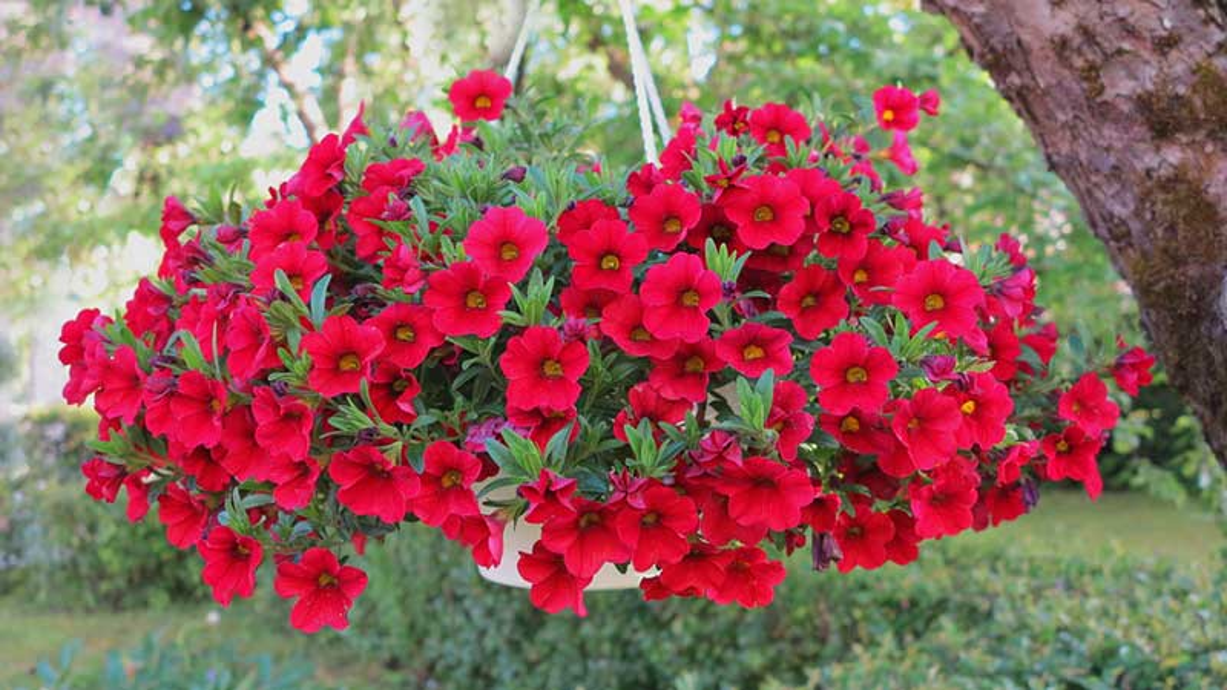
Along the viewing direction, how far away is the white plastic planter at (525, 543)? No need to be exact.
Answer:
Close to 1.2 metres.
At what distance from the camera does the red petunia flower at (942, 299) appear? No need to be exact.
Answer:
Maybe 1.1 metres.
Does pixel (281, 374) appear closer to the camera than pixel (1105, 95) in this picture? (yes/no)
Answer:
yes
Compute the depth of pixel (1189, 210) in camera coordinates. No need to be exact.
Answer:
Its depth is about 1.2 metres.
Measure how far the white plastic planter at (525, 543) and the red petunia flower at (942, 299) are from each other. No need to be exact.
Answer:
~0.3 metres
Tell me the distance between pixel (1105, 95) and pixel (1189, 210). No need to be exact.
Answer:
About 0.1 metres apart.
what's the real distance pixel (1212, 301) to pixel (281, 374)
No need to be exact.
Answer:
It comes to 0.7 metres.
